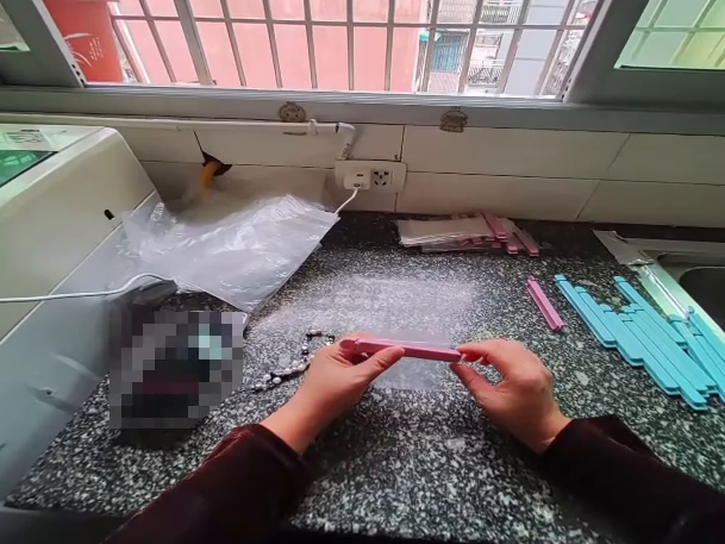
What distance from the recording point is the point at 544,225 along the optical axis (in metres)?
0.68

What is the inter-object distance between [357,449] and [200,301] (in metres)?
0.32

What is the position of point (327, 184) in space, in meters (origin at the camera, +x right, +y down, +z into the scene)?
(-0.058, -0.196, 0.636)

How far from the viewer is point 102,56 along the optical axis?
0.94 m

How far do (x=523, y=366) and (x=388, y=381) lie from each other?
0.14 metres

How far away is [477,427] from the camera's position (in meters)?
0.35

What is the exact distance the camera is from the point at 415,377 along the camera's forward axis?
0.40 metres

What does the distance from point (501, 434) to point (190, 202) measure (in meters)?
0.63

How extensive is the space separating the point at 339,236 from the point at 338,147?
0.606ft

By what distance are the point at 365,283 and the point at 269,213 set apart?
0.19 m

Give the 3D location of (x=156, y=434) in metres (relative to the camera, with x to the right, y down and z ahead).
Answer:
(-0.194, 0.203, 0.354)

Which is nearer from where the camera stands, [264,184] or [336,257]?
[336,257]

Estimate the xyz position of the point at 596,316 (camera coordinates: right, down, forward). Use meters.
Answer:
(0.297, 0.076, 0.471)

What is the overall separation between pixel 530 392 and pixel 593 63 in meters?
0.58

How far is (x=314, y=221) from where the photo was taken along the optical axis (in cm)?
54.9

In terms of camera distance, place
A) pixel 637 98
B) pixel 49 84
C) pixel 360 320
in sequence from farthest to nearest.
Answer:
1. pixel 49 84
2. pixel 637 98
3. pixel 360 320

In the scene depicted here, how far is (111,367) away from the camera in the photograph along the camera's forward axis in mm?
444

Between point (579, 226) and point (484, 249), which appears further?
point (579, 226)

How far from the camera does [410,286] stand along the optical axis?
1.737 feet

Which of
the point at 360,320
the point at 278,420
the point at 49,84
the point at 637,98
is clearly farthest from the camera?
the point at 49,84

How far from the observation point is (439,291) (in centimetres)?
52.1

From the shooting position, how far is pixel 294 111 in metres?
0.56

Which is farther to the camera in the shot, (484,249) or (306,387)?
(484,249)
